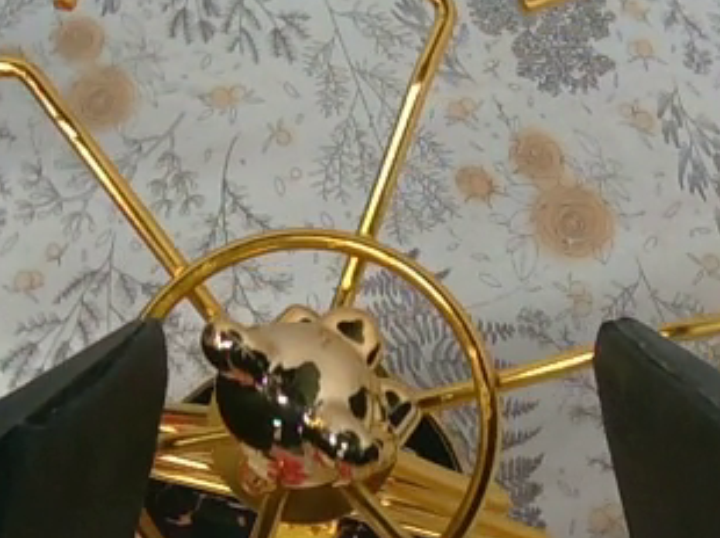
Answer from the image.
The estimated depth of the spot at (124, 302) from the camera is 18.1 inches.
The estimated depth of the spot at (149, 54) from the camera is 19.8 inches.
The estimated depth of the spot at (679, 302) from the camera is 18.6 inches.
